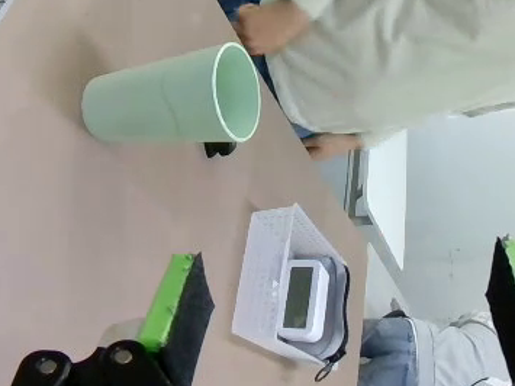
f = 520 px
the cup @ (171, 96) width estimate ... 7 cm.
